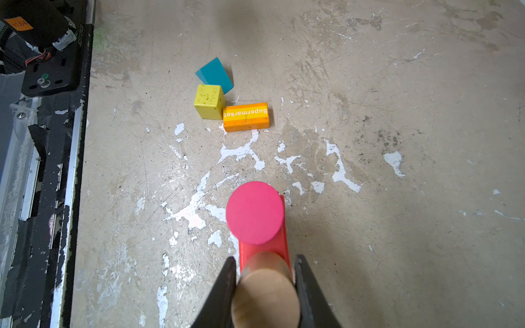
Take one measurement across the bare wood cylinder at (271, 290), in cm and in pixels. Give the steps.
True size ≈ 2.4 cm
Opposite edges: (235, 290), (295, 290)
Apparent size = 295 − 235 = 60 px
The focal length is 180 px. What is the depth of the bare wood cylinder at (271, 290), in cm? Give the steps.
Depth = focal length × true size / apparent size = 180 × 2.4 / 60 = 7.2 cm
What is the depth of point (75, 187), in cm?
22.7
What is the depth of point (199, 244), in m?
0.201
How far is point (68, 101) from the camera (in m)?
0.266
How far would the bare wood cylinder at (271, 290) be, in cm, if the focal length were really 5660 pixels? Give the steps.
Depth = focal length × true size / apparent size = 5660 × 2.4 / 60 = 226.4 cm
